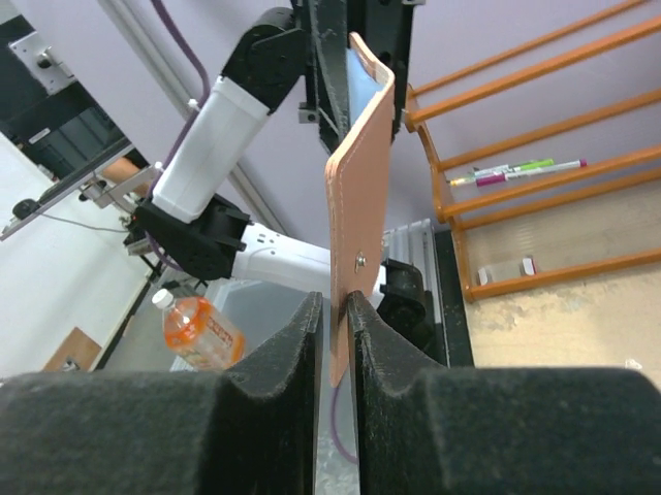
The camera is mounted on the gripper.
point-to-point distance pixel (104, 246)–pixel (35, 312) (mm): 703
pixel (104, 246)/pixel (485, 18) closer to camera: pixel (485, 18)
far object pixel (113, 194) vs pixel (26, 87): pixel (113, 194)
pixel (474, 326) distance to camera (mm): 614
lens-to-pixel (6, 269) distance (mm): 2314
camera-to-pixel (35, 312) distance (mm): 2384
